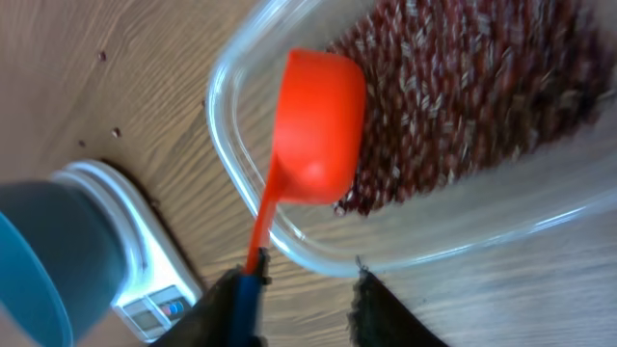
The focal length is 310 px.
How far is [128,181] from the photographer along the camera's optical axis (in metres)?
0.31

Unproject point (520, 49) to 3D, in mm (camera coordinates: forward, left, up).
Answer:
(114, -79, 45)

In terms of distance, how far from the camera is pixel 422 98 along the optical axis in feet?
0.46

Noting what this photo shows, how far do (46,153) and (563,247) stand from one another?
51.4 centimetres

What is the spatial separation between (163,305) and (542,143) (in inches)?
14.09

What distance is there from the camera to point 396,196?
159 millimetres

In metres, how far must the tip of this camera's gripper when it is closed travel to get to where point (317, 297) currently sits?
0.17

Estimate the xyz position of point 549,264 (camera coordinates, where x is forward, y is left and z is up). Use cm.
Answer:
(16.7, -13.2, -5.0)

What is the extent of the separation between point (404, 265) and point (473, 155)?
10.1cm

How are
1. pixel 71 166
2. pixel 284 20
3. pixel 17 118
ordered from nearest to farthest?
pixel 284 20 < pixel 71 166 < pixel 17 118

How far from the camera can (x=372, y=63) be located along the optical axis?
146 millimetres

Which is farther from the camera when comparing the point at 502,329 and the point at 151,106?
the point at 151,106

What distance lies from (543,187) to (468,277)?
0.07m

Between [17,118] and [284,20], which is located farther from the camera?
[17,118]

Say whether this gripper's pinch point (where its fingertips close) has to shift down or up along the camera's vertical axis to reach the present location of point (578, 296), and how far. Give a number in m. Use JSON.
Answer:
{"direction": "down", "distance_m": 0.031}

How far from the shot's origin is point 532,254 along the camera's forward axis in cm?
17.0

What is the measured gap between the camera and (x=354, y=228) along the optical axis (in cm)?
21.7

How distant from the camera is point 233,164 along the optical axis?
0.487ft

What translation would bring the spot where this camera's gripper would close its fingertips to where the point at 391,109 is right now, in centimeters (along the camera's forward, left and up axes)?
(5.3, -4.1, 6.5)

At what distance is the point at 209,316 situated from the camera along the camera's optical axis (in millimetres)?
64

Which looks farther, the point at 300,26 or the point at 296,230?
the point at 296,230

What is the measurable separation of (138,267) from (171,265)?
3.5cm

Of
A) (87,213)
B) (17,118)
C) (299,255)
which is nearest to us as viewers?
(299,255)

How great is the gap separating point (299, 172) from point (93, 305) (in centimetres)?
24.8

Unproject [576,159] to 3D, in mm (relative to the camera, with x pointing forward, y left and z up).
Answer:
(148, -129, 6)

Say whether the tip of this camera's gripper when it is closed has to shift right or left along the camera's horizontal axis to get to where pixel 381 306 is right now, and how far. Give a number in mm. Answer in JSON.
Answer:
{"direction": "right", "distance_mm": 17}

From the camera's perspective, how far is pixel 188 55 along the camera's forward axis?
0.772 feet
